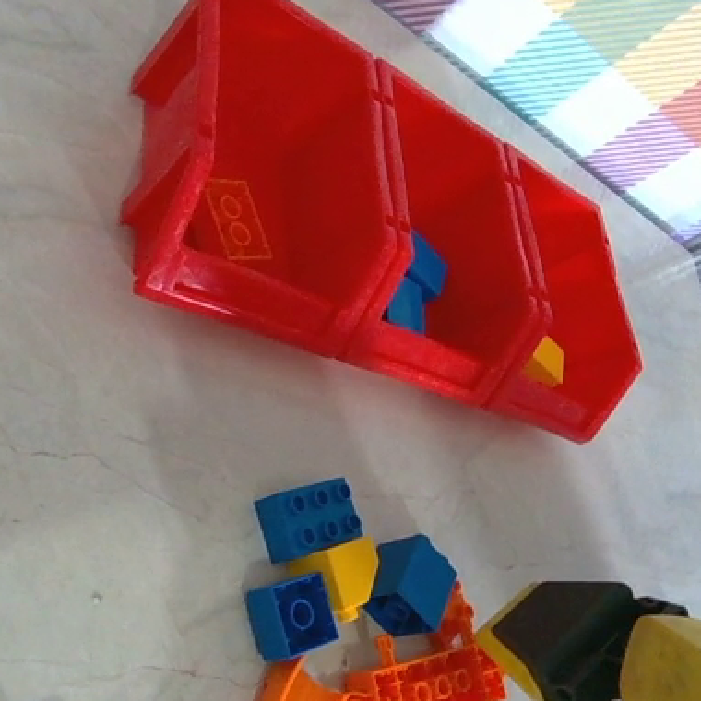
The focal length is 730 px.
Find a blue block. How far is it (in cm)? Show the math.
Location: (290, 613)
Endpoints: (253, 628), (328, 608)
Span in pixels = √((328 − 253)² + (628 − 608)²) = 78 px
Physical span ≈ 3.6 cm
Depth = focal length × physical span / span in pixels = 730 × 3.6 / 78 = 33.7 cm
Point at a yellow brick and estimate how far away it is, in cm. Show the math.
Location: (347, 567)
Endpoints: (328, 550), (353, 619)
Span in pixels = √((353 − 328)² + (619 − 550)²) = 73 px
Physical span ≈ 3.5 cm
Depth = focal length × physical span / span in pixels = 730 × 3.5 / 73 = 35.0 cm
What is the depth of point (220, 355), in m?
0.379
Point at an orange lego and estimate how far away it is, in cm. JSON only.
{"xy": [397, 700], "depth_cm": 34.0}
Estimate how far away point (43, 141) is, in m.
0.358
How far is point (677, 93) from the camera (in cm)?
73.7
